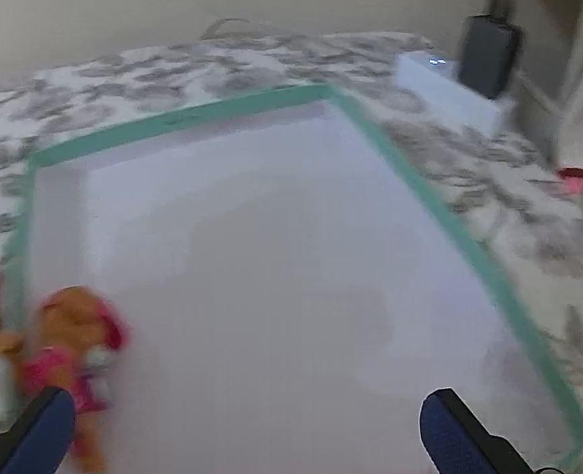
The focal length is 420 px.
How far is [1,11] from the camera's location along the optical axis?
1.236ft

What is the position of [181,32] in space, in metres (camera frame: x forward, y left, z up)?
(0.466, 0.130, 0.259)

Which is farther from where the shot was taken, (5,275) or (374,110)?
(374,110)

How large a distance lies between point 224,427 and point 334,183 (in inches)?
6.65

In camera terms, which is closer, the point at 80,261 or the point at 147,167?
the point at 80,261

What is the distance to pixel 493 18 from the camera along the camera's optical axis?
28.7 cm

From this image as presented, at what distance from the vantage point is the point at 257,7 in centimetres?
46.2

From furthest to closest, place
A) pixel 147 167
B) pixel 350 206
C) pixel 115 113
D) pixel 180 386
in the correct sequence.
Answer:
pixel 115 113
pixel 147 167
pixel 350 206
pixel 180 386

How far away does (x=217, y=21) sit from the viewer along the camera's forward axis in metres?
0.465

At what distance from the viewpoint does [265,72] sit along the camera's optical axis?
1.271 ft

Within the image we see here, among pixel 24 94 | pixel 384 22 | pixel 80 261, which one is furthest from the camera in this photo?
pixel 384 22

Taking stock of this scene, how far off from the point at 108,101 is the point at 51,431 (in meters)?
0.347

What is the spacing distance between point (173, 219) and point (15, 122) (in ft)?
0.803

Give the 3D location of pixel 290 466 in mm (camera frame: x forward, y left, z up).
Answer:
(155, -1, -95)

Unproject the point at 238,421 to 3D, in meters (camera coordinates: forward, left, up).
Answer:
(0.167, 0.022, -0.080)

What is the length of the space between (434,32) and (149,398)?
57.2 centimetres

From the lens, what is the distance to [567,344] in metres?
0.198

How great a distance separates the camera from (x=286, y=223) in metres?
0.246

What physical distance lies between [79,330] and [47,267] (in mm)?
89

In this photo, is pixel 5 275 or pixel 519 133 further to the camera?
pixel 519 133

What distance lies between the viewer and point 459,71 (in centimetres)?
32.7

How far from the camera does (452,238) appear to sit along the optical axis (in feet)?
0.723

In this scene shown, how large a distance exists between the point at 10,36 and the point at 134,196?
375 millimetres
